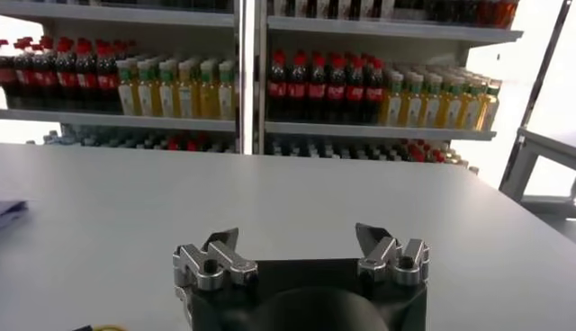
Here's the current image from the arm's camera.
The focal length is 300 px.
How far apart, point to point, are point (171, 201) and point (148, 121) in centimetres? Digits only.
79
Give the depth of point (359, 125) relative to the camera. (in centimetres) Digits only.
111
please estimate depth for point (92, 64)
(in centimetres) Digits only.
105
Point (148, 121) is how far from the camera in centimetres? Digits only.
109
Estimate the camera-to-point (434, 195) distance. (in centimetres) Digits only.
48
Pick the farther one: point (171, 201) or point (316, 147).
point (316, 147)
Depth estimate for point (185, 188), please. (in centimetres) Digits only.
46
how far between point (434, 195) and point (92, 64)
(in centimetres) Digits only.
117
